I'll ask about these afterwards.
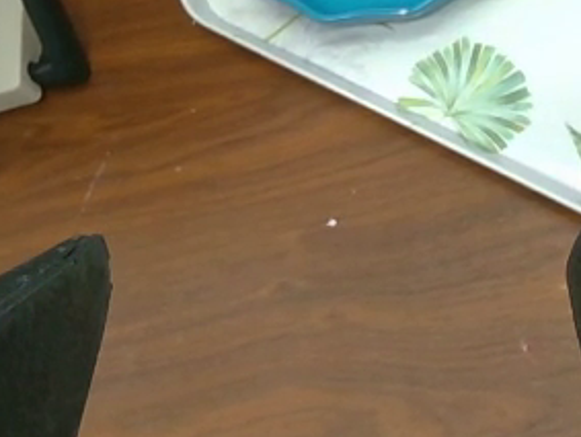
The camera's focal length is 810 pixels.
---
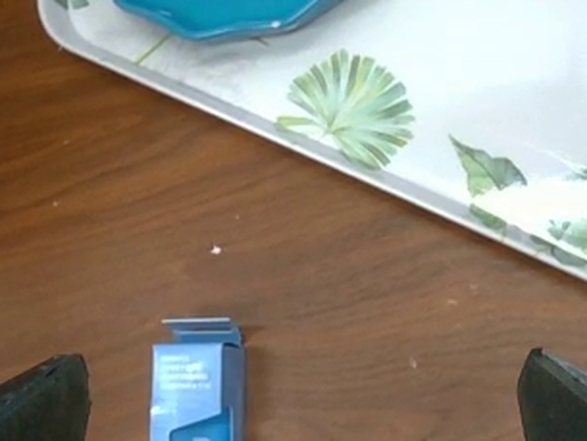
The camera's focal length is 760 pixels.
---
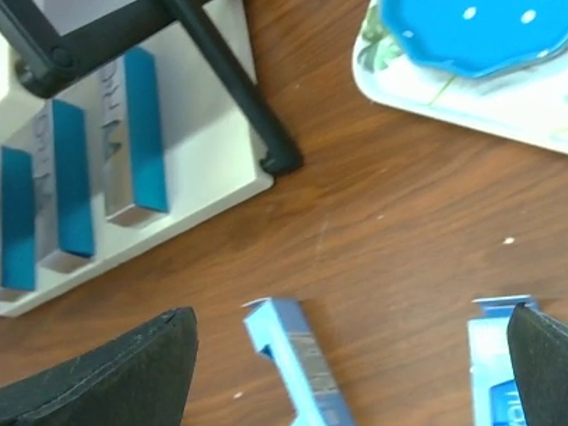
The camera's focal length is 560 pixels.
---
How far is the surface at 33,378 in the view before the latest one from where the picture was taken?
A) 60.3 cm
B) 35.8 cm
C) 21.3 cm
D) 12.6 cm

D) 12.6 cm

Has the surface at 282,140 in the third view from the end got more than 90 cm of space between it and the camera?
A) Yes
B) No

B) No

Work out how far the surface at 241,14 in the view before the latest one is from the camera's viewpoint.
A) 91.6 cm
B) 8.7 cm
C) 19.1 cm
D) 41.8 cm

D) 41.8 cm

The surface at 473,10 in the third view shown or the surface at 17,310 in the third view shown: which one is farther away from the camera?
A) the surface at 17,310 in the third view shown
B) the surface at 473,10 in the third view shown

A) the surface at 17,310 in the third view shown

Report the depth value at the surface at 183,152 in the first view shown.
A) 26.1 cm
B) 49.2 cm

B) 49.2 cm

